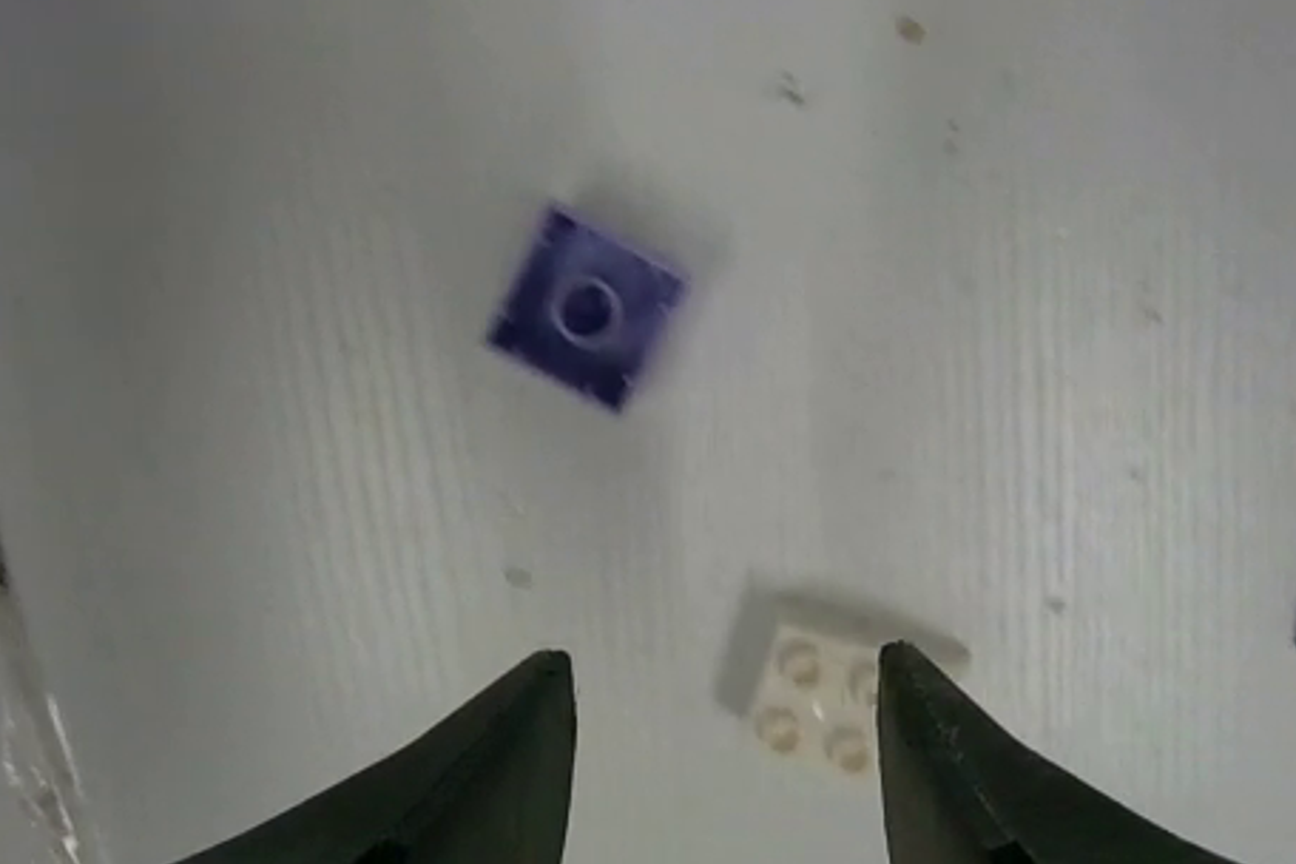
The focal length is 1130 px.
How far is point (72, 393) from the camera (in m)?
0.24
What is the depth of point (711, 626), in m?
0.26
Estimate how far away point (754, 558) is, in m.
0.26
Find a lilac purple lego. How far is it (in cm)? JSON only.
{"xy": [584, 311], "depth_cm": 22.1}
